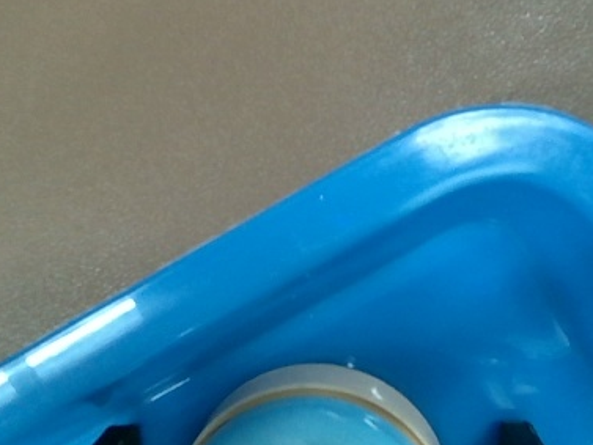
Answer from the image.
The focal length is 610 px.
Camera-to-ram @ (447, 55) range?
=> The camera can't see the ram from here.
Straight-line distance, the spot at pixel (307, 187) to the spot at pixel (340, 442)?
=> Somewhere around 49 mm.
How far from the camera would you say the tray floor @ (560, 304) is?
=> Somewhere near 136 mm.
What distance separates the spot at pixel (342, 2) from the camera?
=> Approximately 143 mm.
